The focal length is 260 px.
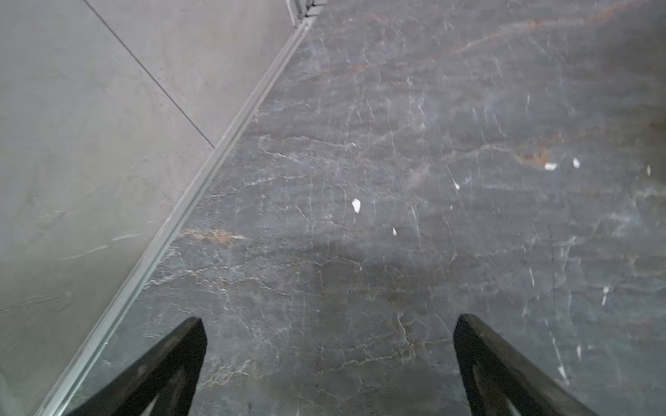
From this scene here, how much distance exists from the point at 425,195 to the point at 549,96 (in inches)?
4.88

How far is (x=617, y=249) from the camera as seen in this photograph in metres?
0.142

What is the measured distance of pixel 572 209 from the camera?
157mm

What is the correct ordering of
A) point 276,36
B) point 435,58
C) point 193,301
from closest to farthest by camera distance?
point 193,301 < point 435,58 < point 276,36

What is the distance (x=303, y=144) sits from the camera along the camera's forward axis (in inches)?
9.45

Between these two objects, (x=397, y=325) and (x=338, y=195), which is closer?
(x=397, y=325)

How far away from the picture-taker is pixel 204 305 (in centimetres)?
19.0

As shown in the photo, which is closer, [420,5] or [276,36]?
[420,5]

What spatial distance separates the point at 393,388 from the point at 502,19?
1.040 feet

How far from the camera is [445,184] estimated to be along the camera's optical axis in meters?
0.185

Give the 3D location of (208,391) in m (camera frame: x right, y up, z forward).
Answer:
(-0.076, -0.103, 0.164)

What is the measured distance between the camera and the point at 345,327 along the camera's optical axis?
160 mm

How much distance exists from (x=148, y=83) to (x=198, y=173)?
10.7 centimetres

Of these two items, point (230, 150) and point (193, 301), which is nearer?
point (193, 301)

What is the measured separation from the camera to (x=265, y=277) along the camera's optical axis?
0.188m

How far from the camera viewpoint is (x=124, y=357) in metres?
0.188

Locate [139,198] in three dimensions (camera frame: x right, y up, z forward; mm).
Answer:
(-207, 11, 274)

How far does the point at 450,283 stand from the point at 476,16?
0.872 ft

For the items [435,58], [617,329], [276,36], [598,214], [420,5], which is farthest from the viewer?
[276,36]

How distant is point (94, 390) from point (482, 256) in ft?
0.875

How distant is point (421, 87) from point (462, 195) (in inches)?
4.40

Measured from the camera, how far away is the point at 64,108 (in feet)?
0.680

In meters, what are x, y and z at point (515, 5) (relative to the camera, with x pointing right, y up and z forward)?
(0.186, 0.193, 0.253)
